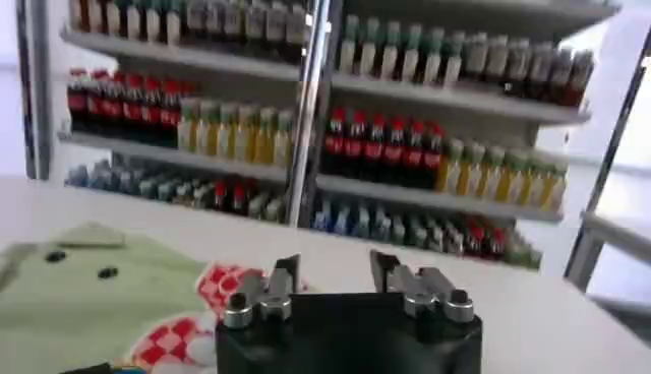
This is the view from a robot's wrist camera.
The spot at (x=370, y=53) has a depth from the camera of 116 centimeters.
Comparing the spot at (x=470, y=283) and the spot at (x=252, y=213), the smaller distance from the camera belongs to the spot at (x=470, y=283).
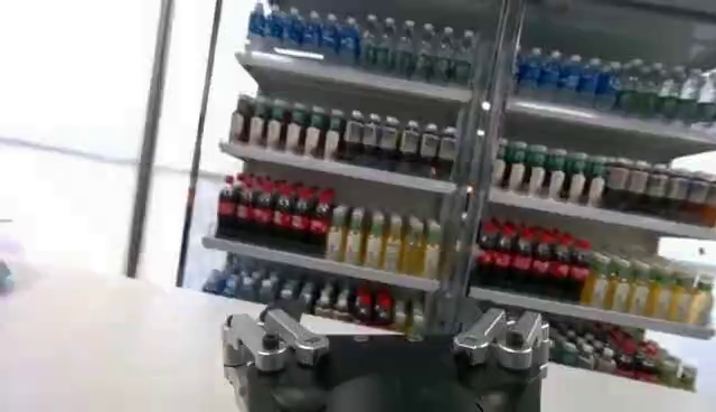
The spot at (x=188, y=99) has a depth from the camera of 197 centimeters.
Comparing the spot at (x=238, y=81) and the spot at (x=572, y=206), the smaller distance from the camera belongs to the spot at (x=572, y=206).
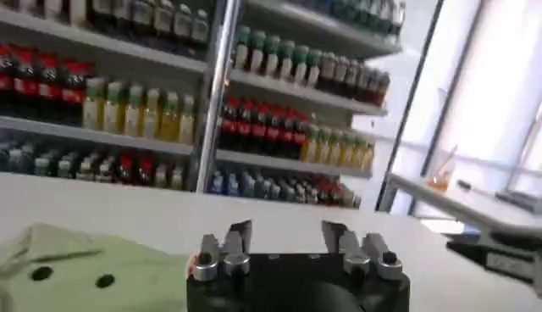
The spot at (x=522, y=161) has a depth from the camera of 327 centimeters.
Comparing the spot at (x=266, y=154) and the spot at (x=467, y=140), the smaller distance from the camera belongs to the spot at (x=266, y=154).
